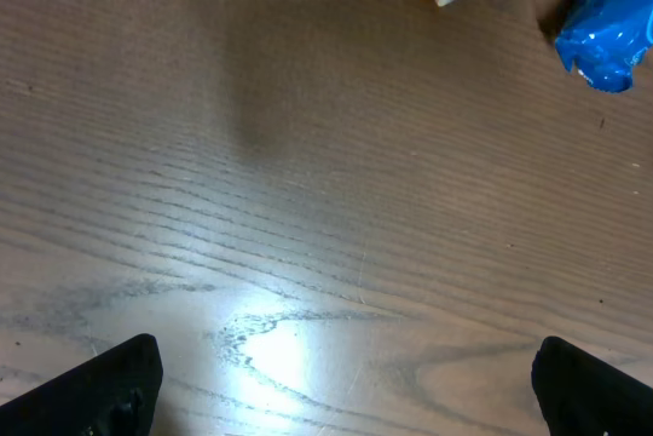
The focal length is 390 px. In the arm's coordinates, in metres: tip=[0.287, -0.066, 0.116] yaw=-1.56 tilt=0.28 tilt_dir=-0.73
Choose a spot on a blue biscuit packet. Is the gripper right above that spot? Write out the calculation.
Blue biscuit packet: pixel (612, 29)
Spot straight below the gripper: (299, 222)
Offset right in the image ≈ 0.145 m
Offset up in the image ≈ 0.098 m
Image right, in the arm's axes = (cos(yaw), sin(yaw)) = (cos(-1.56), sin(-1.56)) = (0.011, -1.000)
Image up, in the arm's axes = (-sin(yaw), cos(yaw)) = (1.000, 0.011)
Move = offset right × image right + offset up × image up = 0.145 × (0.011, -1.000) + 0.098 × (1.000, 0.011) = (0.100, -0.144) m
Target = tip + move = (0.287, -0.066) + (0.100, -0.144) = (0.387, -0.210) m
Distance to move = √(0.100² + (-0.144)²) = 0.175 m
Lined up (within 0.02 m)? 0.175 ≥ 0.02, so no
